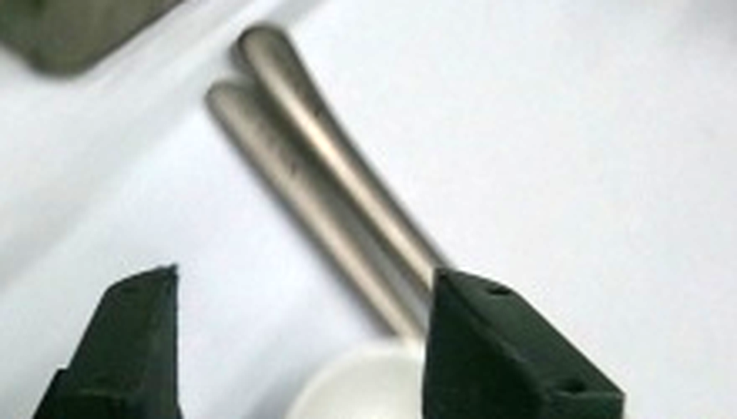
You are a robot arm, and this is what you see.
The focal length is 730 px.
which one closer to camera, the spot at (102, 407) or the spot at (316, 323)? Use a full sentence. Of the spot at (102, 407) and the spot at (316, 323), the one in front from the camera's view is the spot at (102, 407).
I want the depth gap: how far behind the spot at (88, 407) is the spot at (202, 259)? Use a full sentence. Measured from the camera, the spot at (202, 259) sits behind the spot at (88, 407) by 10.2 centimeters.
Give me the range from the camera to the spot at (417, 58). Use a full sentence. The spot at (417, 58) lies at roughly 23.7 centimeters from the camera.
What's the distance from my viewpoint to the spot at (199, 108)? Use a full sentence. From the viewpoint of this photo, the spot at (199, 108) is 19.8 centimeters away.
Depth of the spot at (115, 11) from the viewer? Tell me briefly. The depth of the spot at (115, 11) is 19.1 centimeters.
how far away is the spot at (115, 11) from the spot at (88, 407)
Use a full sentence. Going straight from the spot at (88, 407) to the spot at (115, 11) covers 14.9 centimeters.
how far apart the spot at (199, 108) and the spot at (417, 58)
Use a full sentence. The actual distance between the spot at (199, 108) and the spot at (417, 58) is close to 7.4 centimeters.
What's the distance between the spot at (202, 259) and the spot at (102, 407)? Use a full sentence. From the spot at (202, 259) to the spot at (102, 407) it is 10.3 centimeters.
